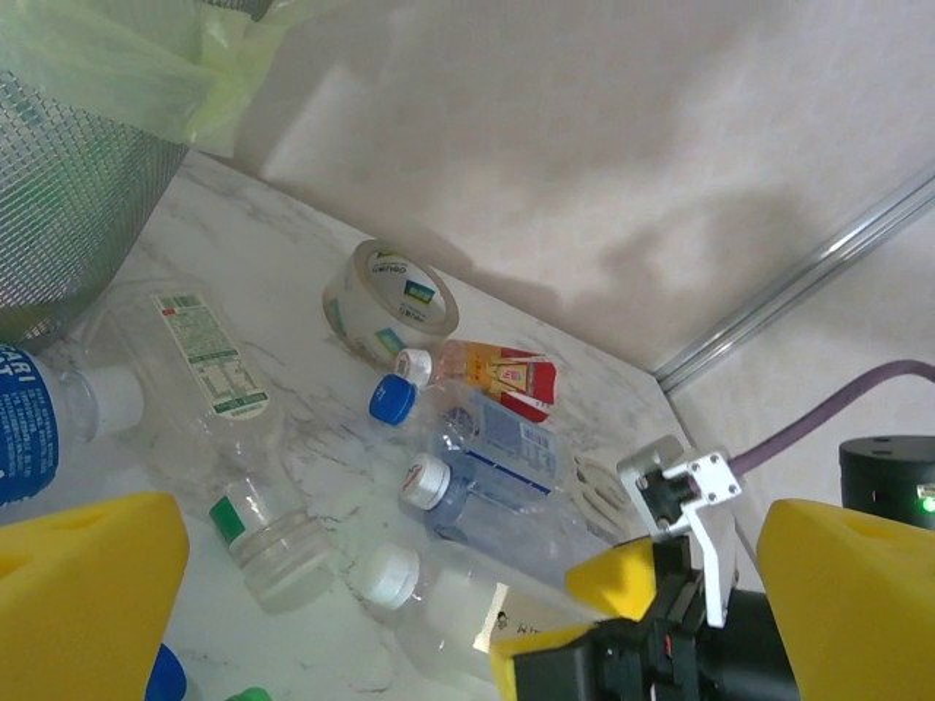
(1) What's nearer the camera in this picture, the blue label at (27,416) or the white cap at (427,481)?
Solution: the blue label
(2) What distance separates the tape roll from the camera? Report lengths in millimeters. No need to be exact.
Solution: 421 mm
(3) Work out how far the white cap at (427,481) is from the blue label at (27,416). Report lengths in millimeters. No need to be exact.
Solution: 204 mm
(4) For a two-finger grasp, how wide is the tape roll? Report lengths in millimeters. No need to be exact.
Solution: 91 mm
